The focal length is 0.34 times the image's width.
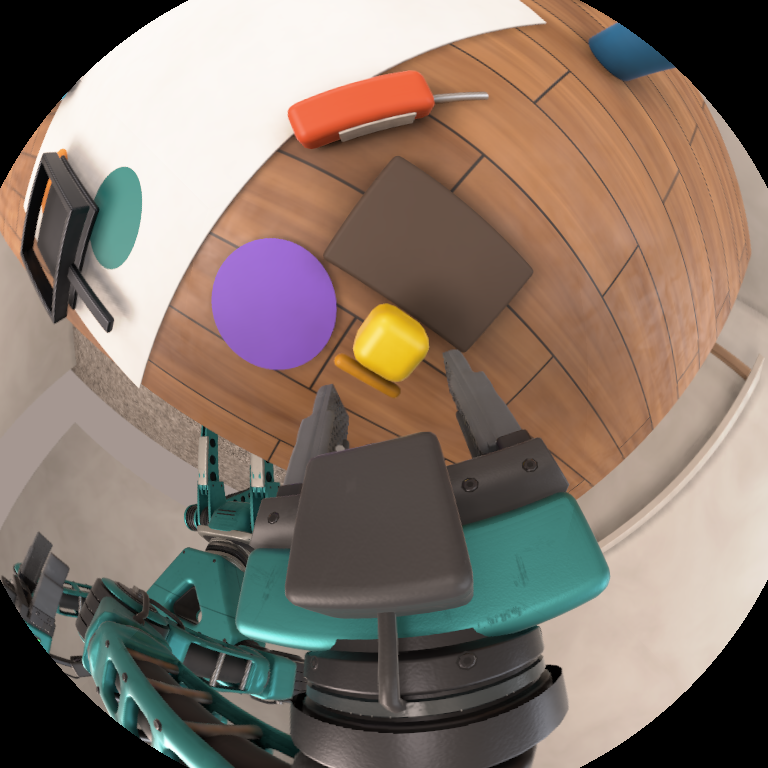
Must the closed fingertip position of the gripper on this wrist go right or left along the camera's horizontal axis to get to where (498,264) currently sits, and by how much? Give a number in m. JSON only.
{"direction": "right", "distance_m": 0.069}

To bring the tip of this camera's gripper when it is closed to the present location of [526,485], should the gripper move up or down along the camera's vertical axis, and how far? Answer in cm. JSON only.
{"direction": "down", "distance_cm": 2.5}

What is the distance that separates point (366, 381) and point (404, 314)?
0.041 m

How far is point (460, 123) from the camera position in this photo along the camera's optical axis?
11.0 centimetres

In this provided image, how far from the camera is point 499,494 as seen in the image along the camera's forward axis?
58mm

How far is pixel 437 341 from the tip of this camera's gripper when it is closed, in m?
0.069

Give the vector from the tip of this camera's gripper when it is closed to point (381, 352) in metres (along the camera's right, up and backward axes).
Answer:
(-0.007, 0.017, 0.035)

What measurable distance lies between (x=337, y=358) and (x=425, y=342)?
0.045m

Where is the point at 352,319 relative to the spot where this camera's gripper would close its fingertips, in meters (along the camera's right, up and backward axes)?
(-0.029, 0.051, -0.035)

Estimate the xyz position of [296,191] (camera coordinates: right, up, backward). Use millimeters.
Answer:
(-61, 134, -139)

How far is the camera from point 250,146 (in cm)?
11.3

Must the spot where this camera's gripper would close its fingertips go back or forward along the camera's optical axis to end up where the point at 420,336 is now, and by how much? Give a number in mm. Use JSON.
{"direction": "back", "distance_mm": 35}

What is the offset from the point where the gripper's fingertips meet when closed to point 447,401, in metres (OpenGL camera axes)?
(0.054, -0.015, -0.078)

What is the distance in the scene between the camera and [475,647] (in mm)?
28

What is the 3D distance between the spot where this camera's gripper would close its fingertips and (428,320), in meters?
0.051

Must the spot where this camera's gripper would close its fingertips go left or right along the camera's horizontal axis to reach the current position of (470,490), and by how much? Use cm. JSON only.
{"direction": "right", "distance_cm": 1.7}

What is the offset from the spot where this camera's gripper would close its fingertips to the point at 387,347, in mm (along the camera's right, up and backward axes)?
(-4, 19, 36)

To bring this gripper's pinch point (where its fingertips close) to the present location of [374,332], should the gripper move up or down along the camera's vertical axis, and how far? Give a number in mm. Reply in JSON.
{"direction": "up", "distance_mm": 26}

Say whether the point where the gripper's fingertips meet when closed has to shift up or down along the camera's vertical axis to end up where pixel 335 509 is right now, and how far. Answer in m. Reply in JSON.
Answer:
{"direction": "down", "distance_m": 0.022}

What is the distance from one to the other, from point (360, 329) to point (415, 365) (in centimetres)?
3.5
